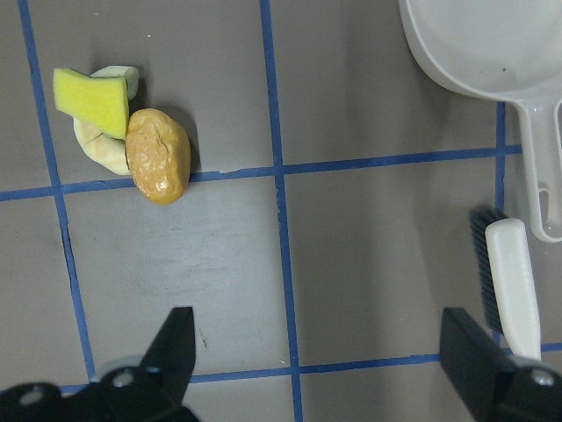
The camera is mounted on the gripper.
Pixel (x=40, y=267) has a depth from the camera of 44.6 centimeters.
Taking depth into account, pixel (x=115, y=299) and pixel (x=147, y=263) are 5.5 centimeters apart.
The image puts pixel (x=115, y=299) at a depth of 45.2 centimeters.
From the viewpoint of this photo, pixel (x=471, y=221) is 44.9 centimeters away.
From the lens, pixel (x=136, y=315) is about 45.5 centimeters away.
